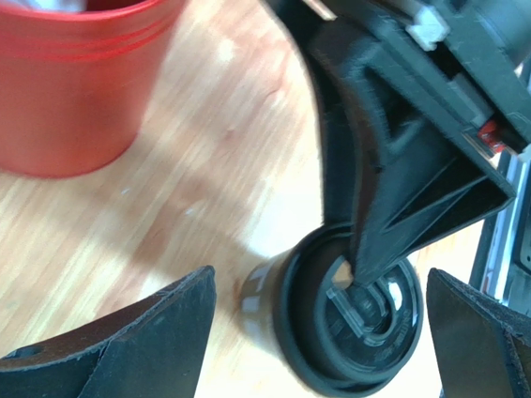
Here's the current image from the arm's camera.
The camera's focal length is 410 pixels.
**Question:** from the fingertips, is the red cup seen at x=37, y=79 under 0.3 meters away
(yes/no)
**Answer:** yes

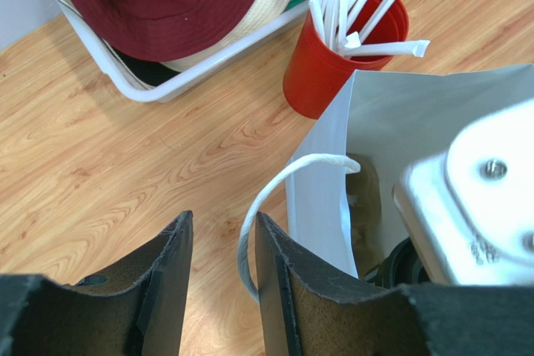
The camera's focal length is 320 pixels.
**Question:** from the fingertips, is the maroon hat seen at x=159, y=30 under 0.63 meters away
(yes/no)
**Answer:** yes

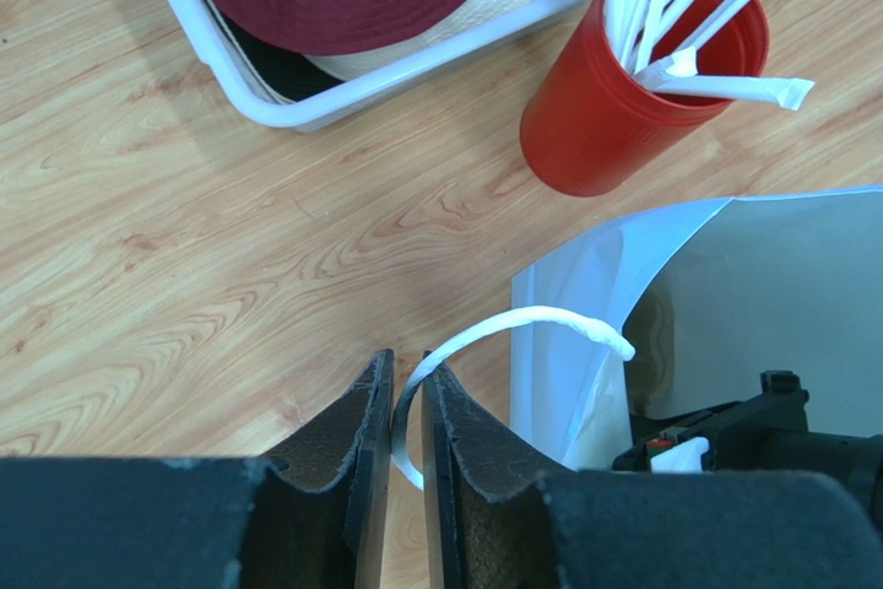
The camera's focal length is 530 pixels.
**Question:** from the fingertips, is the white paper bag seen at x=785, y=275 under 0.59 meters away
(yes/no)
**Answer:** yes

